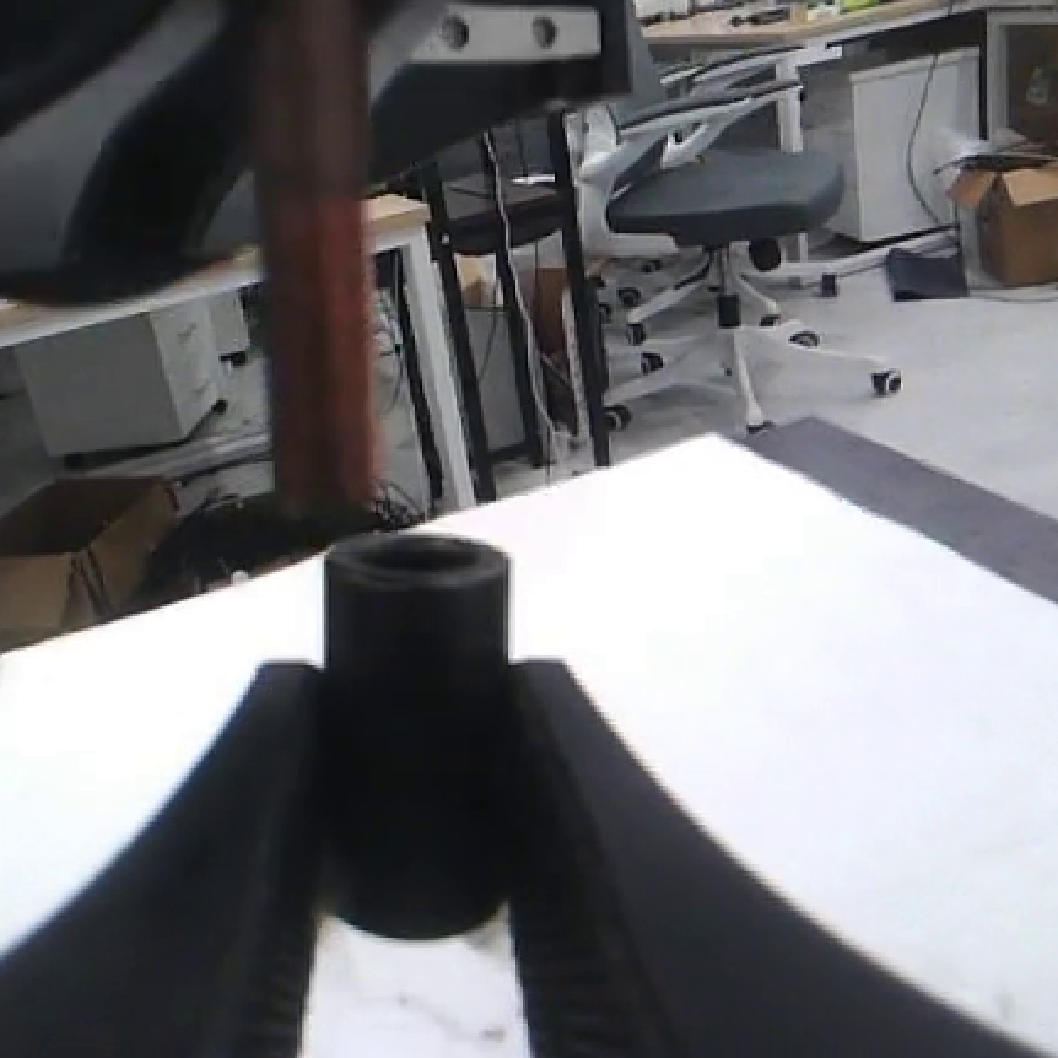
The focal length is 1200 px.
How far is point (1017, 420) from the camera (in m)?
2.337
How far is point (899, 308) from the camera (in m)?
3.044
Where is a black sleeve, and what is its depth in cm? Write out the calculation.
Pixel: (416, 735)
Endpoints: (417, 533), (417, 938)
Size in pixels = 938 - 533 = 405 px
Real size ≈ 3.6 cm
Depth = focal length × real size / size in pixels = 1200 × 3.6 / 405 = 10.7 cm
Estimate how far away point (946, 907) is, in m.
0.428
